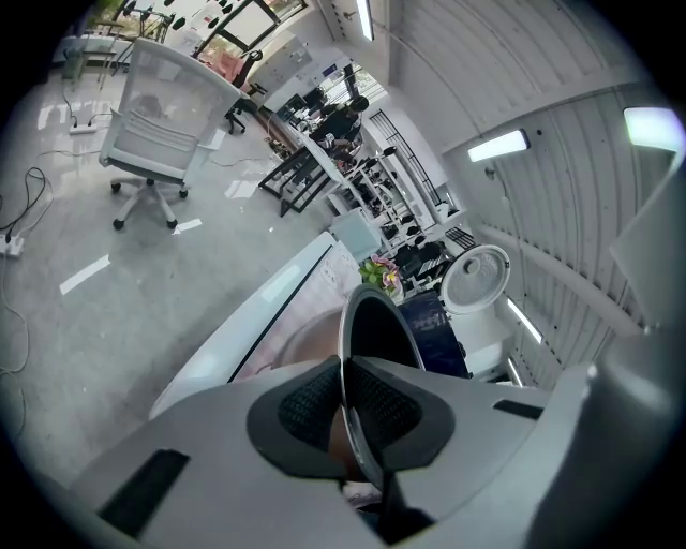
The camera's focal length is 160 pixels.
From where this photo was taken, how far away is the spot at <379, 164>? approx. 113.0 inches
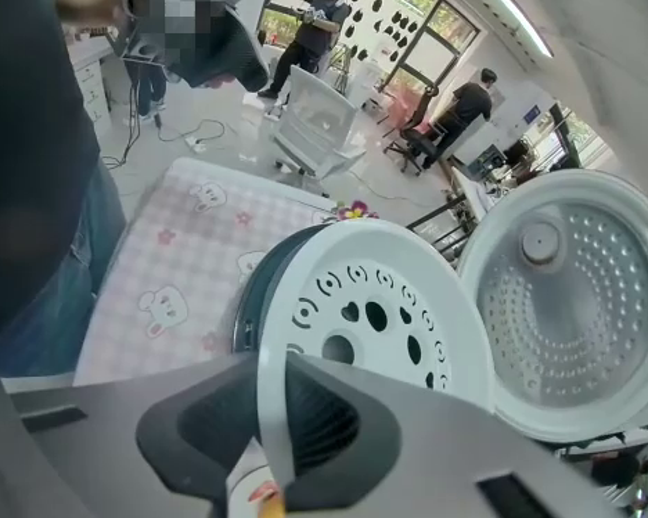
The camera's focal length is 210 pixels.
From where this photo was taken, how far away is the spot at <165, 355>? approx. 10.1 inches
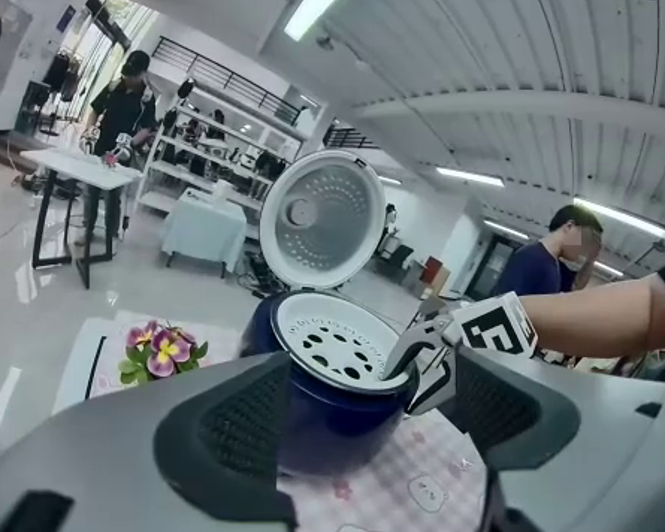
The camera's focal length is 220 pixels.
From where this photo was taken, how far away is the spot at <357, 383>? approx. 9.9 inches
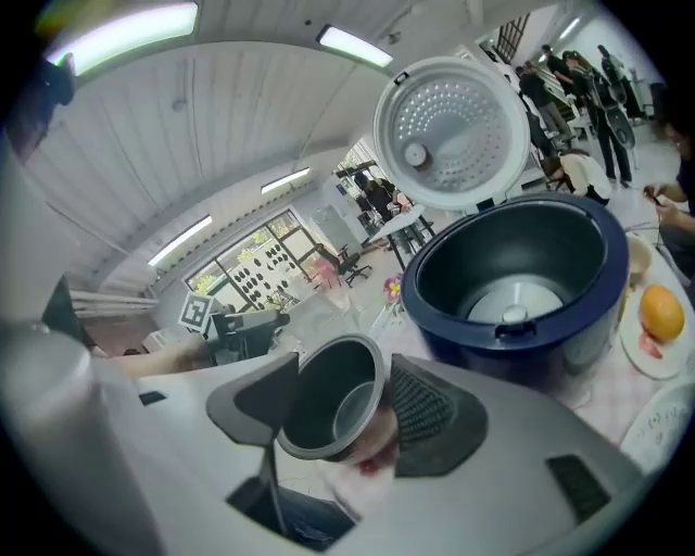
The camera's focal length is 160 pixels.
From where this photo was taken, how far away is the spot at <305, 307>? approx. 44.2 inches
